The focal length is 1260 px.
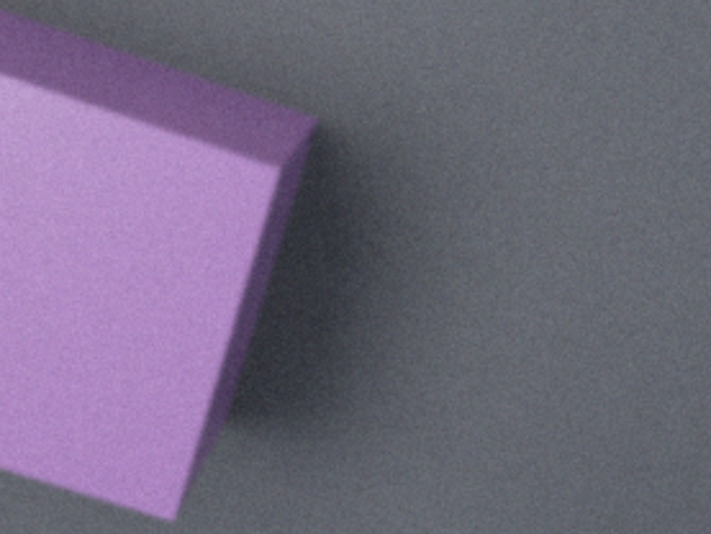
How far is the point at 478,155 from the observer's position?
0.142 m

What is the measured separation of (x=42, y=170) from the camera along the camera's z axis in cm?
12.6

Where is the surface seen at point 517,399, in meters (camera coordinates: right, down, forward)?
(0.020, 0.016, 0.152)

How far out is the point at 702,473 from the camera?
152 mm

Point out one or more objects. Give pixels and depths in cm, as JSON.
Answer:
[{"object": "box", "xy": [496, 270], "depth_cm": 14.7}]

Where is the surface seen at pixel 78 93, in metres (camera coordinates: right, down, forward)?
(-0.026, -0.017, 0.126)

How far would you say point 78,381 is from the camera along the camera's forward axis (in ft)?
0.438

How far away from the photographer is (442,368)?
0.498 feet

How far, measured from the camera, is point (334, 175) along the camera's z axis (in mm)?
146

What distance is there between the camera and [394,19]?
0.139 meters

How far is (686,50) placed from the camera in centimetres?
13.5
